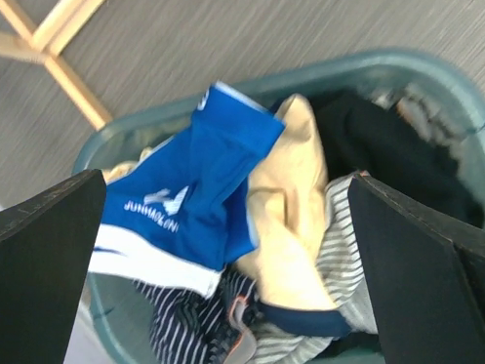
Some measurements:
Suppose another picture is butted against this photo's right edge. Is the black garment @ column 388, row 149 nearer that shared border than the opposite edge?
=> yes
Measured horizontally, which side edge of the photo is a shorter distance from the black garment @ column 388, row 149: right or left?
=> right
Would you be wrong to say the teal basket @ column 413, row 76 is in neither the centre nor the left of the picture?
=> no
